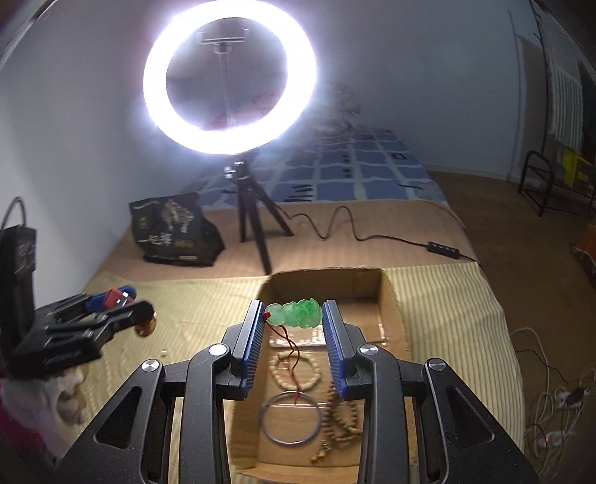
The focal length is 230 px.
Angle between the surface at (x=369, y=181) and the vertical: 89°
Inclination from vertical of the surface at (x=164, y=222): 13°
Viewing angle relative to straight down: 53°
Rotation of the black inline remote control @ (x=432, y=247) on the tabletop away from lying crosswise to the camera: 32°
